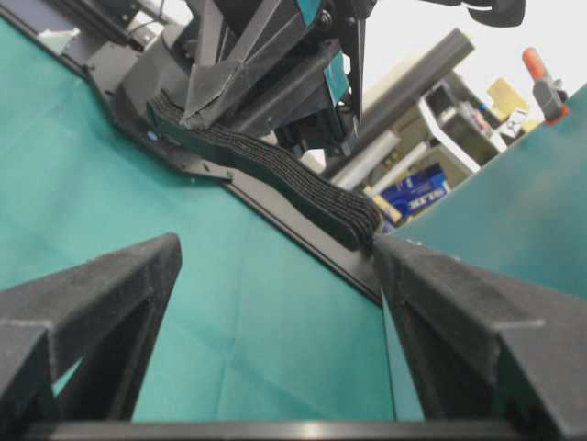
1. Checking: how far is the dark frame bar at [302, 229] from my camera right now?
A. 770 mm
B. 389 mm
A. 770 mm
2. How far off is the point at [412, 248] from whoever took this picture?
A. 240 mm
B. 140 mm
B. 140 mm
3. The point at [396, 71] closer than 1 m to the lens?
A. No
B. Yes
A. No
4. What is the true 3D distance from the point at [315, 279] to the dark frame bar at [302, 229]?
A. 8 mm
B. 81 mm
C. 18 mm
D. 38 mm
B. 81 mm
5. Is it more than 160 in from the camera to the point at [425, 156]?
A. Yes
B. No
B. No
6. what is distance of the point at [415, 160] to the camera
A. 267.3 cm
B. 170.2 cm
A. 267.3 cm
